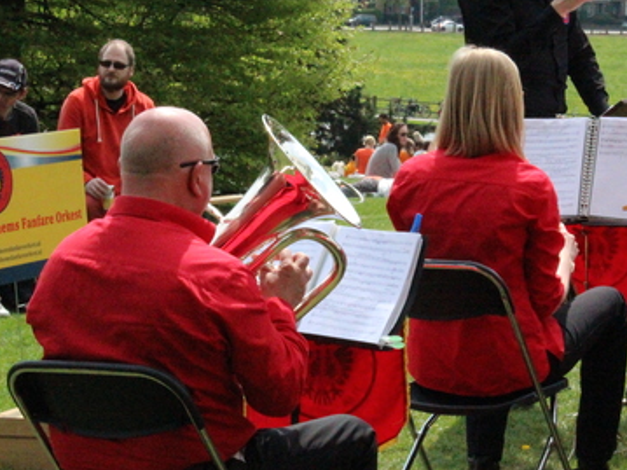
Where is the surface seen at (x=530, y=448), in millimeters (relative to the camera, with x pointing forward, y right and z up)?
(5382, 959, -945)

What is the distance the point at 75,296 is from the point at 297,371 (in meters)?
0.59

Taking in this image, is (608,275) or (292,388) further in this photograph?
(608,275)

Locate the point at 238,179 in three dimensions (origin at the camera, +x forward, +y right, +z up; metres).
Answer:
(18.23, -1.11, 0.83)

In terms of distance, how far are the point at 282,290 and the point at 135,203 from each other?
0.45 meters

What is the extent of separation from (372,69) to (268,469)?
19.8m

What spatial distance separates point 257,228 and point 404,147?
1880 centimetres

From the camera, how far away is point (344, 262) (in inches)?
132

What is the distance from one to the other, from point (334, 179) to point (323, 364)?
1.12m

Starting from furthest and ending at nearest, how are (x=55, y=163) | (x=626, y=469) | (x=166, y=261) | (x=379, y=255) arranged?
(x=55, y=163) > (x=626, y=469) > (x=379, y=255) > (x=166, y=261)

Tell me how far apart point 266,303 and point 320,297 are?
1.03 feet

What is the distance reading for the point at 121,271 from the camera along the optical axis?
3011 mm

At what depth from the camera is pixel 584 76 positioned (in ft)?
21.2

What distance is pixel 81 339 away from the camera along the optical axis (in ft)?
9.95

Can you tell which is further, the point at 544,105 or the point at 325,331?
the point at 544,105

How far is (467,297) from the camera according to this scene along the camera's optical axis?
161 inches

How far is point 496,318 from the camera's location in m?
4.22

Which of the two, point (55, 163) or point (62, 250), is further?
point (55, 163)

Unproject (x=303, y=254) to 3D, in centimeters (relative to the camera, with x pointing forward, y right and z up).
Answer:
(331, -3, -5)

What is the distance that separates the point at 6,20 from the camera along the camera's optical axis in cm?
1655

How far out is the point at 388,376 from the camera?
4462mm

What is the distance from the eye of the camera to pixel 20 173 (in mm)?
7967

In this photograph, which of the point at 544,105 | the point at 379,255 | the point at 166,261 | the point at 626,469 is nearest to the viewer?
the point at 166,261
